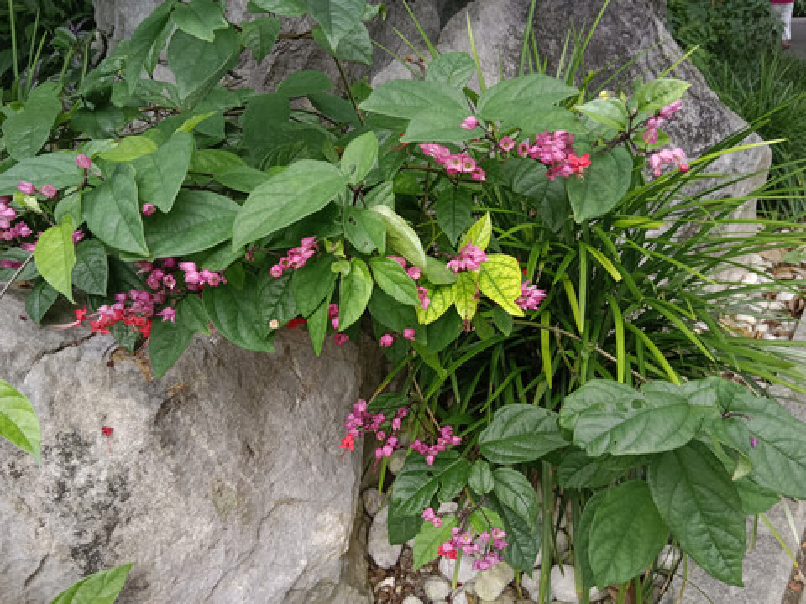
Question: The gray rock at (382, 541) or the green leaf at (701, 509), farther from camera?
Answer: That would be the gray rock.

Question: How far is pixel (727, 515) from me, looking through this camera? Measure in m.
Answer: It's 0.885 meters away.

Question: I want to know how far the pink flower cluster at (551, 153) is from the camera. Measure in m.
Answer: Somewhere near 0.894 meters.

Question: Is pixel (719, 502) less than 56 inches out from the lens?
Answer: Yes.

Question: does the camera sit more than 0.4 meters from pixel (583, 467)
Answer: Yes.

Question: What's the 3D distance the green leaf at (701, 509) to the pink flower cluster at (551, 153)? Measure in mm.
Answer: ~318 millimeters

